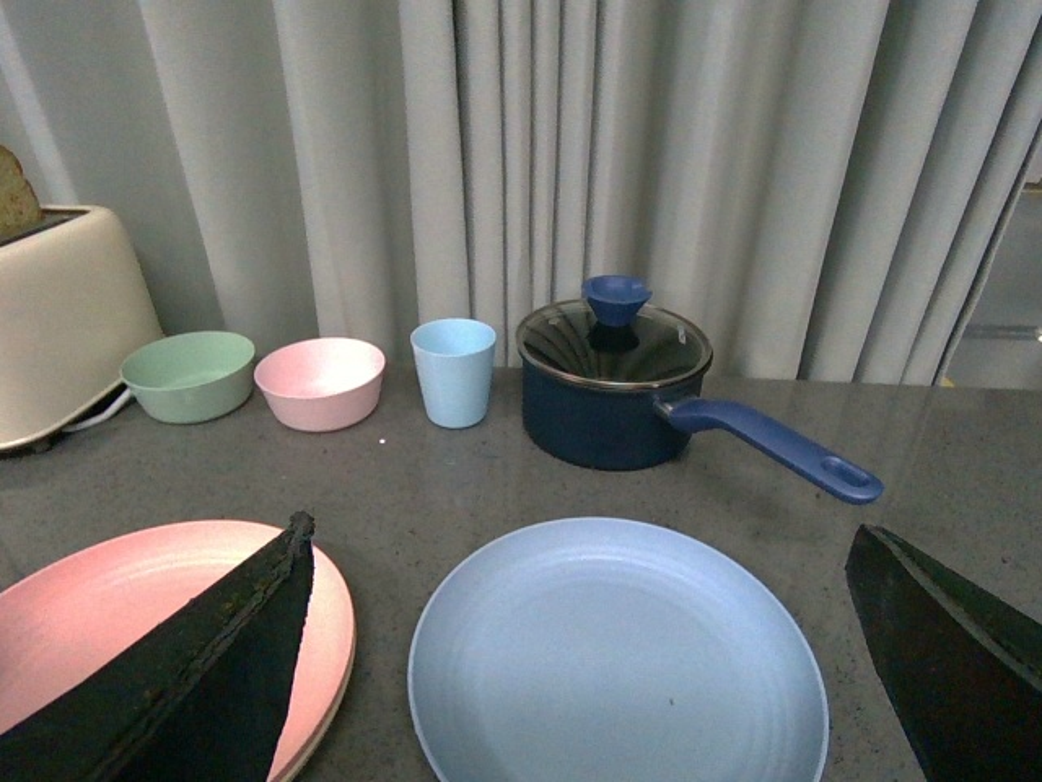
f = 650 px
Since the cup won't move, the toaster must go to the right in the image to meet it.
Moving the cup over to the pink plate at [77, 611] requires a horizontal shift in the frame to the left.
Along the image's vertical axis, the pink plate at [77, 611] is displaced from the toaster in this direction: down.
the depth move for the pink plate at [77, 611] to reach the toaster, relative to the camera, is farther
